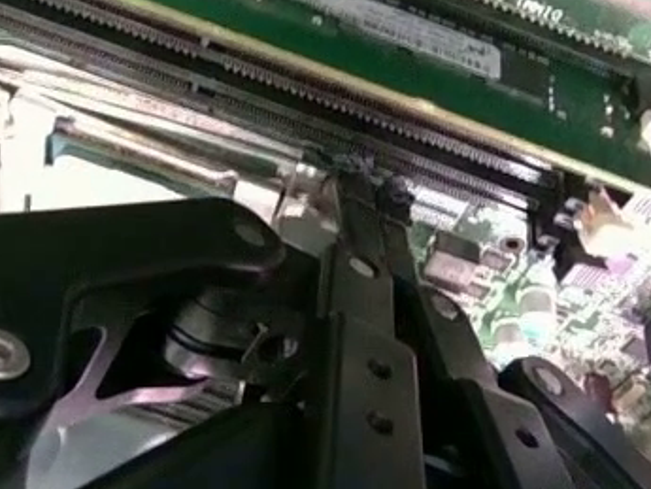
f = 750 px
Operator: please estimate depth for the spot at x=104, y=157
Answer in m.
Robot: ~0.16 m
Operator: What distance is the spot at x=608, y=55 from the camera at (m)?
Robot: ~0.13 m
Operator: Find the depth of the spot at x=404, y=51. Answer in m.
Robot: ~0.11 m
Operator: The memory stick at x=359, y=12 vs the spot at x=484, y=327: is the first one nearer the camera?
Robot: Yes
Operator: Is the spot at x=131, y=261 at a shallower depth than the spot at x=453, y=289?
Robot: Yes
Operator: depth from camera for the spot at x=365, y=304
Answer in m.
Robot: ~0.11 m
